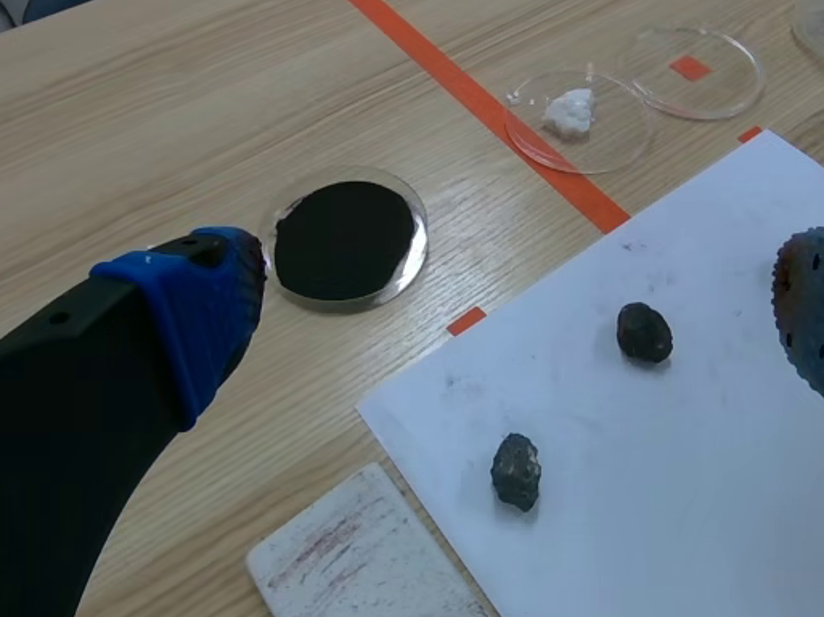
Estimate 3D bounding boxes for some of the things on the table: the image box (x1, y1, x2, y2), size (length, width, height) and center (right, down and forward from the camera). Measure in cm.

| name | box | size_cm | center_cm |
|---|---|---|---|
| clear glass petri dish | [504, 66, 655, 174] | [9.0, 8.3, 1.5] | [10.3, -12.2, 37.4] |

